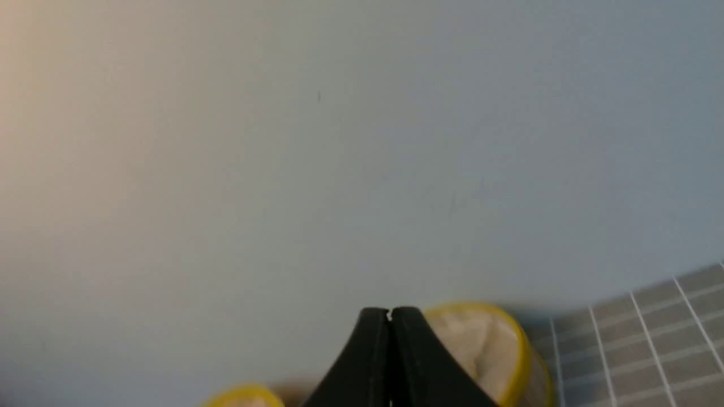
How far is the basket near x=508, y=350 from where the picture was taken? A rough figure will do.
roughly 54 cm
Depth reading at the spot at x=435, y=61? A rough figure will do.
roughly 52 cm
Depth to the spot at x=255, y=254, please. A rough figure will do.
roughly 68 cm
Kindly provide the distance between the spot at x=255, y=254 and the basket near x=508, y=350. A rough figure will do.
roughly 34 cm
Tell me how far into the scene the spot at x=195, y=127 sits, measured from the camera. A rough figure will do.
roughly 60 cm
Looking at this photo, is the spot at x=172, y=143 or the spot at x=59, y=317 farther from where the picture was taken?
the spot at x=59, y=317
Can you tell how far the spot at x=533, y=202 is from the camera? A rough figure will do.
roughly 57 cm
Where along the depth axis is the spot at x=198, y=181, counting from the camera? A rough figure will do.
roughly 64 cm
